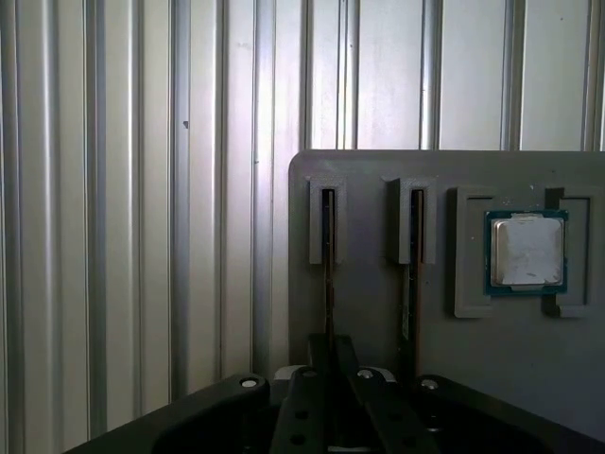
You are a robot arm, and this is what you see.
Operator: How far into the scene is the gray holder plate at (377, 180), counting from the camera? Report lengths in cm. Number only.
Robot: 17
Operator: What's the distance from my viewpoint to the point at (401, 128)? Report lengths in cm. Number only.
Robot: 18
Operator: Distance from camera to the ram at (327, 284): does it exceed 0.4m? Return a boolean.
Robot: False
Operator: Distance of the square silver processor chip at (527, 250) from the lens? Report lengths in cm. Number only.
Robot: 16
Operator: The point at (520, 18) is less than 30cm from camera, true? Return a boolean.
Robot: True
